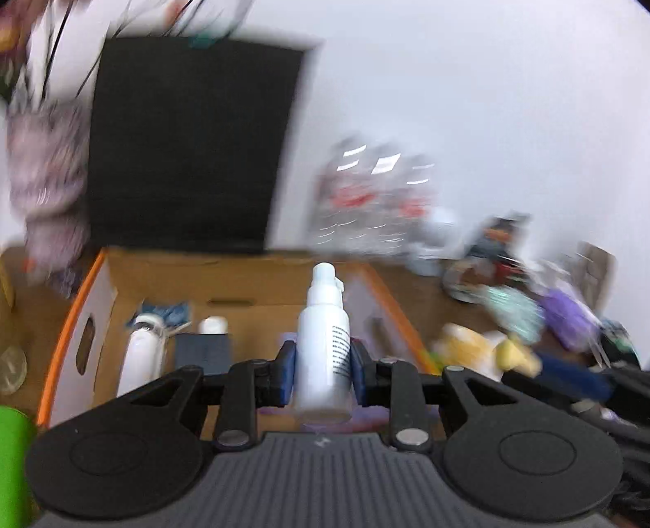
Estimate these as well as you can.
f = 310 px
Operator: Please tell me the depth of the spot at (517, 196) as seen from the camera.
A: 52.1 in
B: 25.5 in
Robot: B
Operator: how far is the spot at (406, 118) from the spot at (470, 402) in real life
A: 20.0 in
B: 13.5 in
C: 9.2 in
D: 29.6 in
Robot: A
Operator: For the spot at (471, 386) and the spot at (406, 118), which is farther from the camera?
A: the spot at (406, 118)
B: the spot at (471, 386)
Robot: A
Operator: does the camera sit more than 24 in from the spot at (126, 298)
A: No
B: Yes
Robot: A
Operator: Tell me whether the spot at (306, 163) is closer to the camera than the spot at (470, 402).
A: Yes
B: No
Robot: B
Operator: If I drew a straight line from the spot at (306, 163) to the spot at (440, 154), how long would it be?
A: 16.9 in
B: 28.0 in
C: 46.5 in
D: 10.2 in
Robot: D
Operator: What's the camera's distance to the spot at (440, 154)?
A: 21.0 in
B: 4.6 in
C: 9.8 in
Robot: A
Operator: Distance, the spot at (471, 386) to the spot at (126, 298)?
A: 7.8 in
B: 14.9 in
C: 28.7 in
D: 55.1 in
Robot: B
